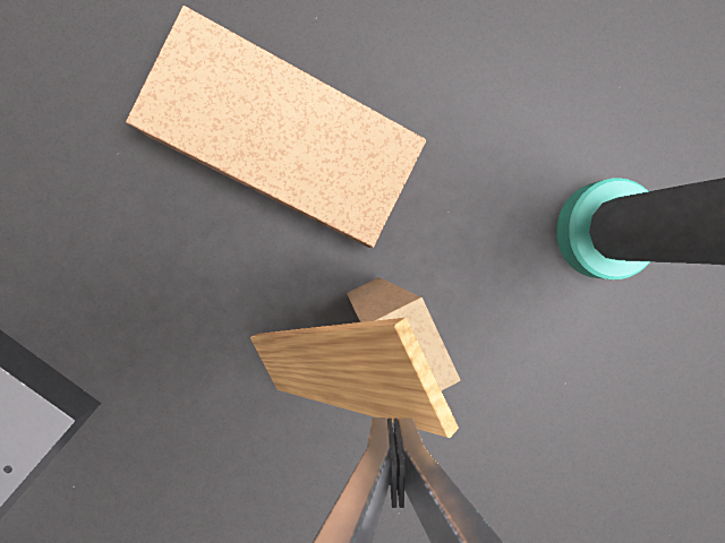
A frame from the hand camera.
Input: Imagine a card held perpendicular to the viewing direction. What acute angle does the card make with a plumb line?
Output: 84°
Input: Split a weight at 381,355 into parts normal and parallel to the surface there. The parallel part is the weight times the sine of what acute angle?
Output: 60°
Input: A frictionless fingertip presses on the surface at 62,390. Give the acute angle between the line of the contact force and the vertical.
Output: 90°
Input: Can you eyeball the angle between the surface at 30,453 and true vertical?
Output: 90°
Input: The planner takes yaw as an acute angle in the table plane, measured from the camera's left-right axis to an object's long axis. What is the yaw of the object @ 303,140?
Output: 27°
